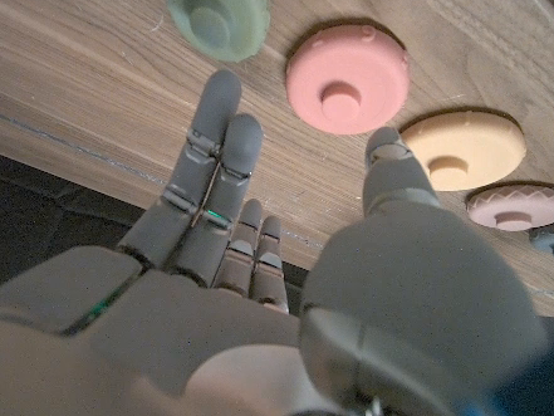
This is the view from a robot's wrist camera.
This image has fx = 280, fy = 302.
farther one between the surface at column 520, row 251 and the surface at column 13, row 23: The surface at column 520, row 251
farther one between the surface at column 314, row 78 and the surface at column 509, row 160: The surface at column 509, row 160
farther one between the surface at column 116, row 133 and the surface at column 415, row 28: The surface at column 116, row 133
estimated depth of the surface at column 325, row 102: 20.3 centimeters
straight-line distance the surface at column 520, row 251 to the surface at column 415, row 28: 37.9 centimeters
3D distance between the surface at column 314, row 78 and the surface at column 509, row 160: 16.0 centimeters
line length the surface at column 325, row 102 to the surface at column 13, row 23: 27.6 centimeters
